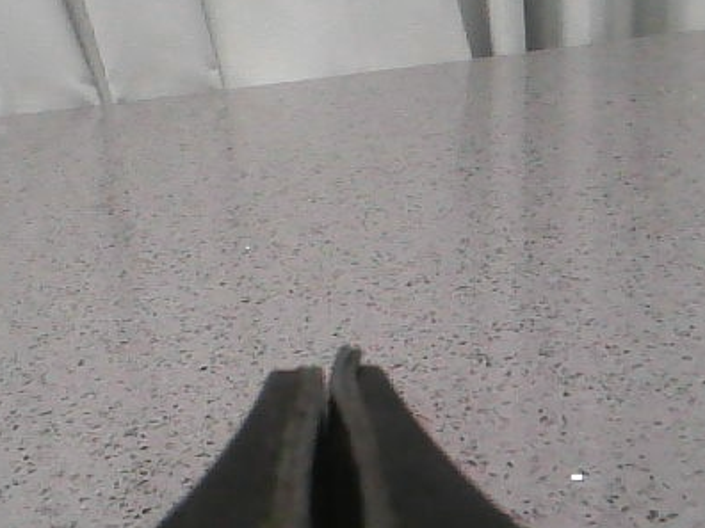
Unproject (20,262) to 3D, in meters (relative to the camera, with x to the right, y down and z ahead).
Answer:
(-0.157, -0.001, 0.409)

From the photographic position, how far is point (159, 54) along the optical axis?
2.152ft

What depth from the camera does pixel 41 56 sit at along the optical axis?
0.653 metres

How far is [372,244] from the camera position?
381 mm

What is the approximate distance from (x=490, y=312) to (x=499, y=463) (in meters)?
0.084

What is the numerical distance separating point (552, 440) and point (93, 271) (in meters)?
0.226

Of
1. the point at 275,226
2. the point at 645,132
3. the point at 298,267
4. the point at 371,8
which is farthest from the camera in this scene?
the point at 371,8

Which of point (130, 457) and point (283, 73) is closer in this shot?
point (130, 457)

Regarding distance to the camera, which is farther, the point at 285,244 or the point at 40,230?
the point at 40,230

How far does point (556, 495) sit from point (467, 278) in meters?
0.126

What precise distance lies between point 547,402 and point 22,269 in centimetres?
25.3

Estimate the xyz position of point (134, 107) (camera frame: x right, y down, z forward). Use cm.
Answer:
(-16.6, -11.9, 65.4)

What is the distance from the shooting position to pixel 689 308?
12.04 inches

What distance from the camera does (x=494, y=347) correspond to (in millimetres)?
296

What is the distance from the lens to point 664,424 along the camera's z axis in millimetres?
251

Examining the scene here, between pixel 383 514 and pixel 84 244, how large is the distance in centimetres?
36.4

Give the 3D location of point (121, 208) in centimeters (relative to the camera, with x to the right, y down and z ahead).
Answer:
(-12.2, -2.9, 45.9)

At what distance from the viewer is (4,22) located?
0.640 meters

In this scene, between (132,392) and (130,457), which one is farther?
(132,392)

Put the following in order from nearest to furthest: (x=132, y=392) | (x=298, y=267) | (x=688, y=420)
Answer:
(x=688, y=420)
(x=132, y=392)
(x=298, y=267)

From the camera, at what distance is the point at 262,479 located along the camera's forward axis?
8.7 cm

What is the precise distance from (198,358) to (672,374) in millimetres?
156

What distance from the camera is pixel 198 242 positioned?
1.329 feet
